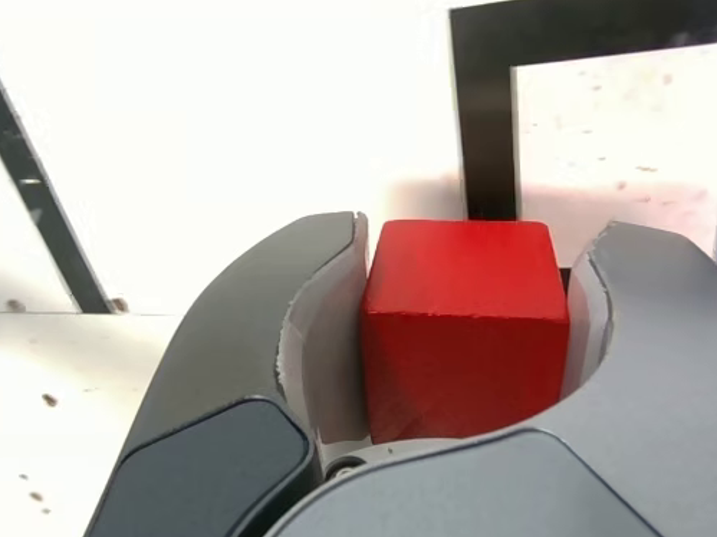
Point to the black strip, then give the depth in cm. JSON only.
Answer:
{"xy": [12, 142], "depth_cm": 22.9}

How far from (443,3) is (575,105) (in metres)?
0.049

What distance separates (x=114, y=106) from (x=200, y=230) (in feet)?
0.181

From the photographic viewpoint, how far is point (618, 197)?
17.6 cm

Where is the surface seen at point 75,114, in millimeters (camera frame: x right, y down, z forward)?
(-108, -59, 214)

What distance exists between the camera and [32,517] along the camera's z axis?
1.344ft

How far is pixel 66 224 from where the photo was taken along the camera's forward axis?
24.5cm

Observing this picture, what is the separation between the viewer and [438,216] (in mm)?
197

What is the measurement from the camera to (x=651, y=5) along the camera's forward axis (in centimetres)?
14.7

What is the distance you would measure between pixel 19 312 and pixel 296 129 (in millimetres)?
192

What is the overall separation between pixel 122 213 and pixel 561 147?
0.172 metres

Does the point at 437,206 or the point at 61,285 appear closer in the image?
the point at 437,206

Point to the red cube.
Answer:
(464,322)

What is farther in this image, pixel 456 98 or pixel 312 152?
pixel 312 152

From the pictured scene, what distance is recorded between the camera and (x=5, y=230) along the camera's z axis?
0.844 feet

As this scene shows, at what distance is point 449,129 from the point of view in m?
0.179

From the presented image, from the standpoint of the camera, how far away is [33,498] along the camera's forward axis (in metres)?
0.394

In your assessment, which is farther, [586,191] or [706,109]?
[586,191]

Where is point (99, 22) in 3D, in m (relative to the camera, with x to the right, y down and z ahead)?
(-0.088, -0.084, 0.191)
